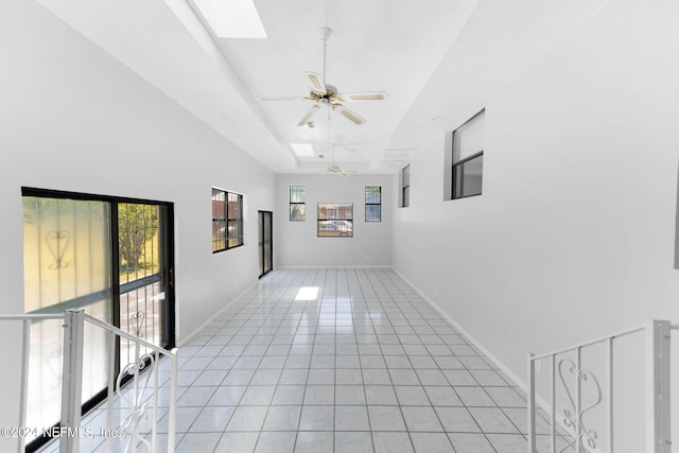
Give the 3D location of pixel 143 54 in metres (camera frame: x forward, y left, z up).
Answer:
(2.48, 1.68, 1.47)

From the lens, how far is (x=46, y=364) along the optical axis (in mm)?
2033

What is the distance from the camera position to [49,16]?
1940mm

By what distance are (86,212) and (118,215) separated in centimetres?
33

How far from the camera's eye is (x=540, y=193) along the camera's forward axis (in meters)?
2.47

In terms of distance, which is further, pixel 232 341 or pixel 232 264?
pixel 232 264

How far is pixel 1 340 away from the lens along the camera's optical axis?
1.66 metres

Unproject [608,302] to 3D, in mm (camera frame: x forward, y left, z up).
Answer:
(1894, -1756, -499)

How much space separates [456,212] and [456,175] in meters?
0.70

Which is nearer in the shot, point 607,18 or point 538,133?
point 607,18

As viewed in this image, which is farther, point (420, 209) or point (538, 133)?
point (420, 209)

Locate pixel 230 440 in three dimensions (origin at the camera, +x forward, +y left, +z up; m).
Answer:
(2.16, 0.81, -1.60)

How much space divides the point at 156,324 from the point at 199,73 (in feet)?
9.37

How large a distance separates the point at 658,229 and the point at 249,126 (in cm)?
444

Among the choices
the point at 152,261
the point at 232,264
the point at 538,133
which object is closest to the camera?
the point at 538,133

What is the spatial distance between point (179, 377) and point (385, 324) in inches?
110

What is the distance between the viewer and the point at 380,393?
2.72 meters

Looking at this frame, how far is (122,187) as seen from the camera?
106 inches

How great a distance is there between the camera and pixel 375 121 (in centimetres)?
477

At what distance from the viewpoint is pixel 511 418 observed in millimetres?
2387

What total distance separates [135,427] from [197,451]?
86 cm

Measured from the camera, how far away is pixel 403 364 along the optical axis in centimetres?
326

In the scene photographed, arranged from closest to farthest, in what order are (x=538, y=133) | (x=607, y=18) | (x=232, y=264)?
(x=607, y=18) → (x=538, y=133) → (x=232, y=264)
